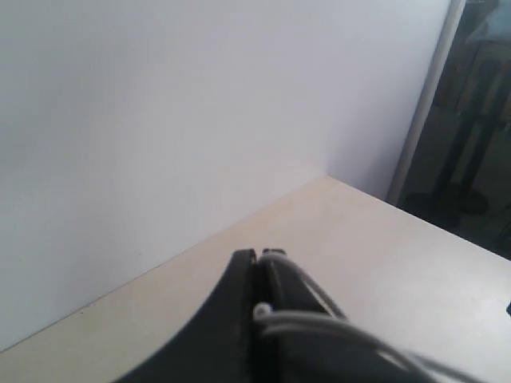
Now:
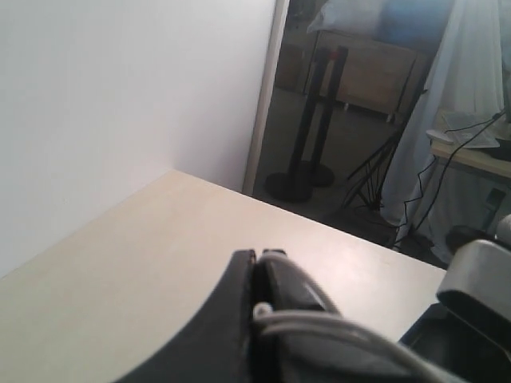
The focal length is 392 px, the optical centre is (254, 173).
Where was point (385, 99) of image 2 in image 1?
out of view
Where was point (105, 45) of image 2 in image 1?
[289, 53]
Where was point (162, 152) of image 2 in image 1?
[319, 156]
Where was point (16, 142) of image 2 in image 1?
[212, 135]
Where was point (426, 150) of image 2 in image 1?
out of view
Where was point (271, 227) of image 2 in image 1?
[430, 246]
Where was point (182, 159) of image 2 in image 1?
[334, 166]
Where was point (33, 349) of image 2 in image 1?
hidden
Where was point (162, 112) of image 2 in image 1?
[324, 119]
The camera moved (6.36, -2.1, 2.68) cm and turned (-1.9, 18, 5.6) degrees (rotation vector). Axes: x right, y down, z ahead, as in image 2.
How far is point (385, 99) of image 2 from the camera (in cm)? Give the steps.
Same point in image 1: out of view, so can't triangulate
Estimated depth: about 368.5 cm
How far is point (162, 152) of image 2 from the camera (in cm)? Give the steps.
Same point in image 1: (319, 156)
Lens distortion: small
Corrected for the turn = (319, 156) rotated by (1.9, -18, -5.6) degrees = (192, 143)
Shift in x = 192 - 162 = 30 px
Pixels from centre = 192 - 254 = -62 px
Depth = (focal length * move right - pixels from centre * move ahead) / shift = (392 * 6.36 - (-62) * 2.68) / 30 = (2493.12 - (-166.16)) / 30 = 2659.28 / 30 = 88.6 cm
